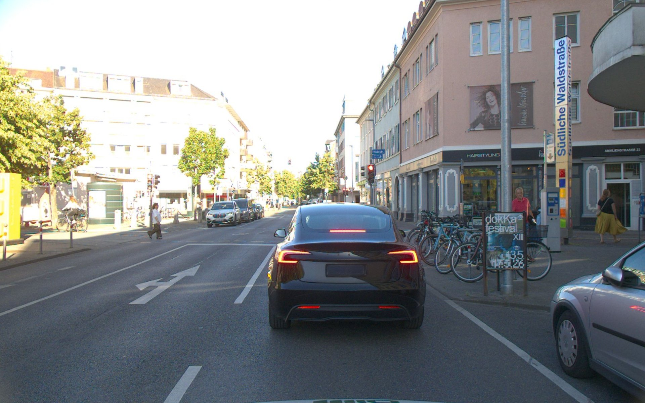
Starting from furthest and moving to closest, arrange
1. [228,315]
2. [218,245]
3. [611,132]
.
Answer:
1. [611,132]
2. [218,245]
3. [228,315]

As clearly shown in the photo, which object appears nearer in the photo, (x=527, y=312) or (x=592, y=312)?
(x=592, y=312)

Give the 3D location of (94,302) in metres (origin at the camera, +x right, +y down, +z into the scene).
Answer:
(-3.59, 1.52, 8.35)

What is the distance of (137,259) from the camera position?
14775 mm

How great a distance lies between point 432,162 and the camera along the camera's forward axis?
2960 centimetres

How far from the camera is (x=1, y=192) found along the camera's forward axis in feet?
62.6

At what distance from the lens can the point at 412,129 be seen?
35724mm

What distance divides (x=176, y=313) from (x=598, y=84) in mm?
9265

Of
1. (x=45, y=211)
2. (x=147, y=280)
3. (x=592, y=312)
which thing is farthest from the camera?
(x=45, y=211)

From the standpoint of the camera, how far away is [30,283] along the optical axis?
10.9 m

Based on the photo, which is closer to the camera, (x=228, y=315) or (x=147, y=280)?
(x=228, y=315)

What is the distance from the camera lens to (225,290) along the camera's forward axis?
927 centimetres

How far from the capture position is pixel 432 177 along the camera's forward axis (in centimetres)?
3241

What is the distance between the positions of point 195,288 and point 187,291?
184 millimetres

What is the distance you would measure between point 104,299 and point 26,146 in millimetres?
14862

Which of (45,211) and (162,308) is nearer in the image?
(162,308)

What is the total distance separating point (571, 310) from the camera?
4987 mm

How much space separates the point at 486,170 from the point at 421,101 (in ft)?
24.1

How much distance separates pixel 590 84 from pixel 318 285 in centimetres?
817

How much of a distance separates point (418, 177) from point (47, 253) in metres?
23.7

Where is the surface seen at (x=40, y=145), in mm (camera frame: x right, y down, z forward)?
(-11244, -1978, 21193)

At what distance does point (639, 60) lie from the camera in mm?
9245

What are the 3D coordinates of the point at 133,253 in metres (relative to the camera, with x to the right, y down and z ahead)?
(-5.96, 1.63, 16.67)
